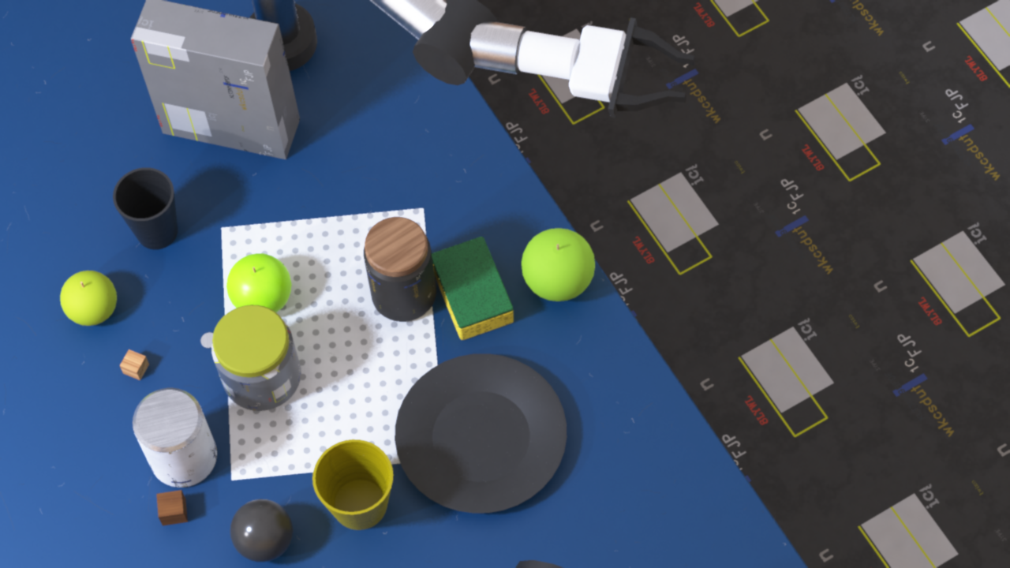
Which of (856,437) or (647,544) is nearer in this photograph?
(647,544)

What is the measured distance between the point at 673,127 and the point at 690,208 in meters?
0.141

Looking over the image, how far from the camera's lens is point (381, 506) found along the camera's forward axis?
2.269m

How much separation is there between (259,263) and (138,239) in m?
0.167

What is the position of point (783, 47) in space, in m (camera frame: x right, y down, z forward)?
(0.427, -0.363, 3.305)

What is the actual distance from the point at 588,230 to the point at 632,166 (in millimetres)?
128

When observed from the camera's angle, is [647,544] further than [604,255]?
No

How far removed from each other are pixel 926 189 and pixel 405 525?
1198 millimetres

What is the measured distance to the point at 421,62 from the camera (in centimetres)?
223.2

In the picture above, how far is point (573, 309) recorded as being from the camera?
2.436 meters

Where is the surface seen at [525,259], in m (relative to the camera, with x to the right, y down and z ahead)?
(0.022, -0.028, 2.404)

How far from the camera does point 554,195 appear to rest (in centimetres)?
320.2

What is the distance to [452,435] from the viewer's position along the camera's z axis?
7.766ft

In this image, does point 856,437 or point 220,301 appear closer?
point 220,301

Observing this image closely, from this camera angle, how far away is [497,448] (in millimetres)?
2358

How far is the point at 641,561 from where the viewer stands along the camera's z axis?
90.57 inches

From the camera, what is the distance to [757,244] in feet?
10.351
